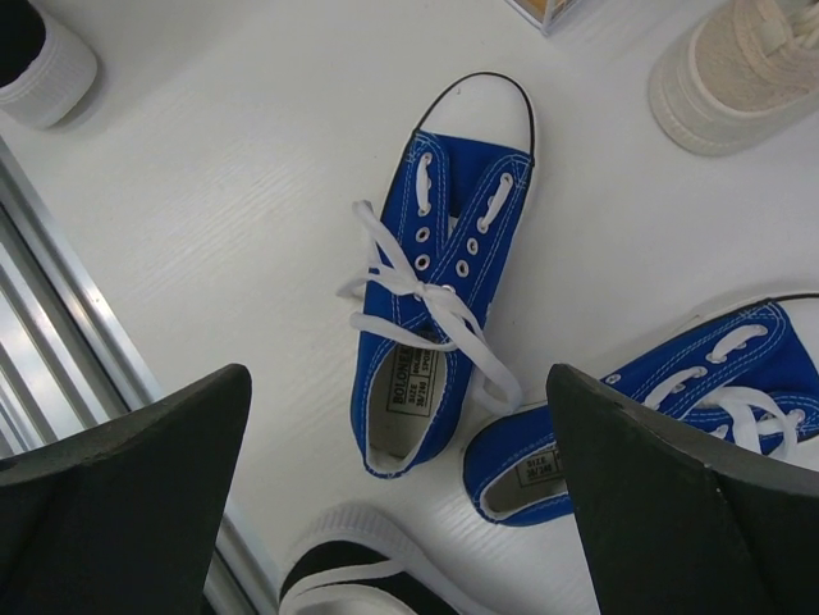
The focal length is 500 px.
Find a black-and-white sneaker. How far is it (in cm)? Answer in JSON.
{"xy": [360, 566], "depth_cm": 26.0}
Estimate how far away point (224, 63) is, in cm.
36.8
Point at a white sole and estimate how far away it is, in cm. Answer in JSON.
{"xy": [356, 522], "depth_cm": 30.2}
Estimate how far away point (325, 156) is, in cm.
35.2
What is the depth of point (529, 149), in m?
0.303
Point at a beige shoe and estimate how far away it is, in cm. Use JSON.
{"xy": [737, 80], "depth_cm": 27.2}
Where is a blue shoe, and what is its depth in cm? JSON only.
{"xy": [442, 233], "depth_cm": 28.3}
